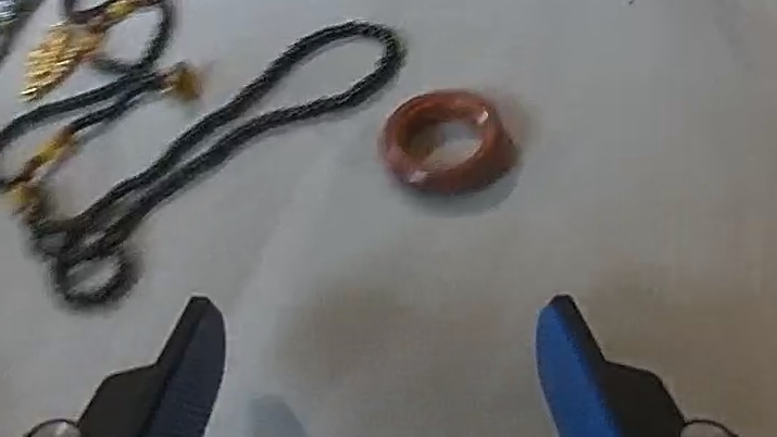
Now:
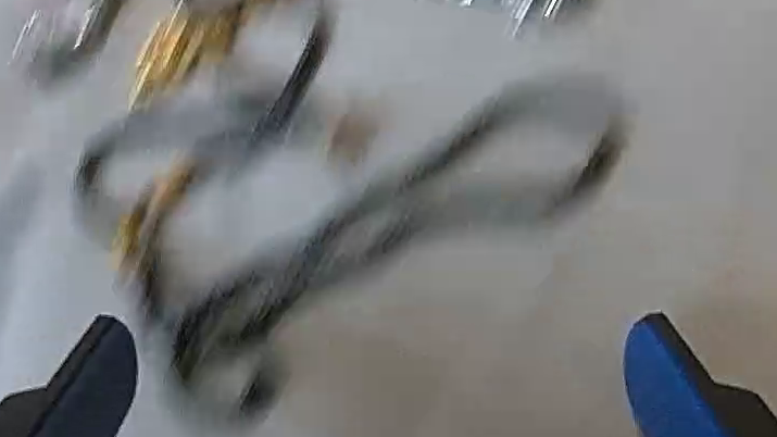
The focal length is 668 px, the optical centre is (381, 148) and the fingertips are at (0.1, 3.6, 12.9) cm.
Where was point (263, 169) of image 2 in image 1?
[122, 124]
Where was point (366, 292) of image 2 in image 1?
[201, 193]
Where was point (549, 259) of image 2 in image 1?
[344, 145]
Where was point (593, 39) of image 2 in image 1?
out of view
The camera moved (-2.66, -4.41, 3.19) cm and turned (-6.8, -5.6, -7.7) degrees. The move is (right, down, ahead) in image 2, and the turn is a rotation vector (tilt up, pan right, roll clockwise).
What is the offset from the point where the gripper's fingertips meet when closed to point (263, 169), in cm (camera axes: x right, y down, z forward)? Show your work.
Same point in image 1: (122, 124)
Lens distortion: small
With the camera's turn undone = (122, 124) rotated by (6.8, 5.6, 7.7) degrees = (202, 16)
Disparity in y = 16 - 169 = -153 px
Pixels from centre = 16 - 148 = -132 px
Depth = (focal length * move down - pixels from centre * move ahead) / disparity = (668 * (-4.41) - (-132) * 3.19) / (-153) = (-2945.88 - (-421.08)) / (-153) = -2524.8 / (-153) = 16.5 cm
Right of the camera = (x - centre x) * depth / focal length = (263 - 381) * 16.5 / 668 = -2.9 cm
Down from the camera = (y - centre y) * depth / focal length = (169 - 148) * 16.5 / 668 = 0.5 cm
Offset = (right, down, depth) - fingertips = (-2.9, 0.5, 16.5) - (0.1, 3.6, 12.9) = (-3.0, -3.1, 3.6) cm
Would the fingertips close on that exact spot? no
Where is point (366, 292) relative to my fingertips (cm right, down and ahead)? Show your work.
Same point in image 1: (201, 193)
Lens distortion: small
With the camera's turn undone = (201, 193) rotated by (6.8, 5.6, 7.7) degrees = (270, 94)
Disparity in y = 94 - 292 = -198 px
Pixels from centre = 94 - 148 = -54 px
Depth = (focal length * move down - pixels from centre * move ahead) / disparity = (668 * (-4.41) - (-54) * 3.19) / (-198) = (-2945.88 - (-172.26)) / (-198) = -2773.62 / (-198) = 14.0 cm
Right of the camera = (x - centre x) * depth / focal length = (366 - 381) * 14.0 / 668 = -0.3 cm
Down from the camera = (y - centre y) * depth / focal length = (292 - 148) * 14.0 / 668 = 3.0 cm
Offset = (right, down, depth) - fingertips = (-0.3, 3.0, 14.0) - (0.1, 3.6, 12.9) = (-0.4, -0.6, 1.1) cm
Would the fingertips close on that exact spot? maybe
